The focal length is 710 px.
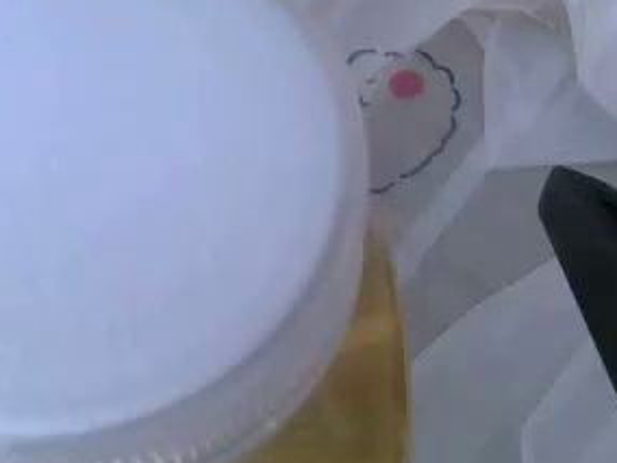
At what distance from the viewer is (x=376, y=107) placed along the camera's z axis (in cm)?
23.4

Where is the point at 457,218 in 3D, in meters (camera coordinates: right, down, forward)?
(0.045, -0.004, 0.231)

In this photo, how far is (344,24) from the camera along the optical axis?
0.689 feet

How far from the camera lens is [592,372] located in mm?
194

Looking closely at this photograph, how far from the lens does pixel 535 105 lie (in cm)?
24.4

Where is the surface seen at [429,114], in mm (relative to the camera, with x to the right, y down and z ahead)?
(38, -38, 238)

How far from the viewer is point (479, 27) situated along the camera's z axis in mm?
246

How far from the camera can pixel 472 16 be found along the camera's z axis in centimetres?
24.8

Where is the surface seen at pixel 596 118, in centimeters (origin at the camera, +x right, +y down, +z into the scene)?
(9.1, -3.6, 24.4)

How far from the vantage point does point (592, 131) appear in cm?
24.2

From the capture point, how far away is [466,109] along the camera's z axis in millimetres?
241

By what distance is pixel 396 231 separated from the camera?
230mm
